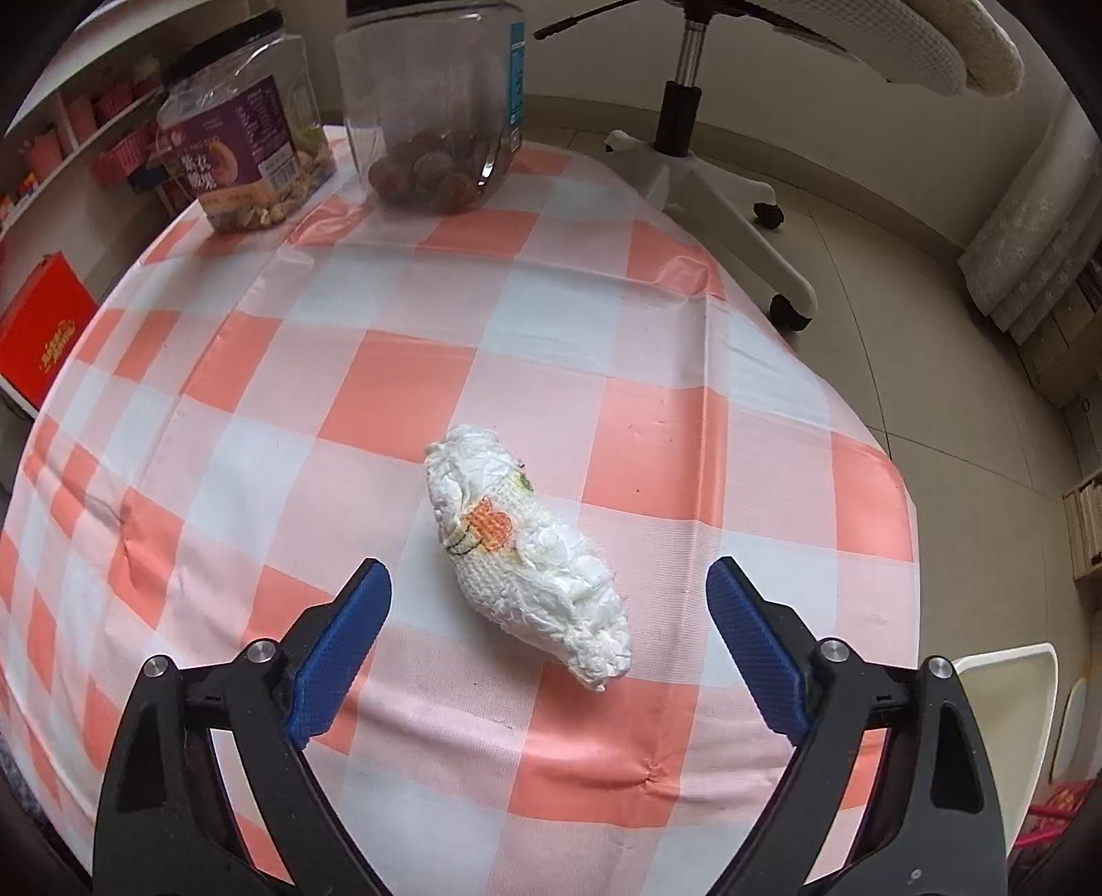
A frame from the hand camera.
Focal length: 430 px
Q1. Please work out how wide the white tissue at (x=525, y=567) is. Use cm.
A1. 3.7

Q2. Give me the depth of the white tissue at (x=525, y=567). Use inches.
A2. 4.4

